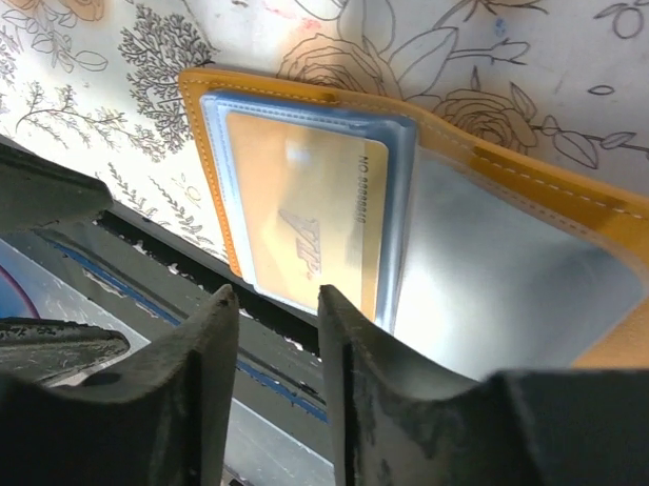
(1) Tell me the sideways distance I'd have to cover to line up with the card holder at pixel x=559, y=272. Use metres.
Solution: Right: 0.076 meters
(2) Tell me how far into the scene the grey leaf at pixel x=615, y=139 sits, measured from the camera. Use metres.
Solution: 0.100 meters
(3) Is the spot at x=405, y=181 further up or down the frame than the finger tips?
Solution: Up
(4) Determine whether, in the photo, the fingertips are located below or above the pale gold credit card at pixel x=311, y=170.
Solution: Below
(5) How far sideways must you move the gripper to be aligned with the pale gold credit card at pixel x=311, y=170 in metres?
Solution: Right: 0.010 meters
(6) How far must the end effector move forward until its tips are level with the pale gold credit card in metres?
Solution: 0.026 meters
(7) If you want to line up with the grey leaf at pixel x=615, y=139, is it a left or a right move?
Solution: Right
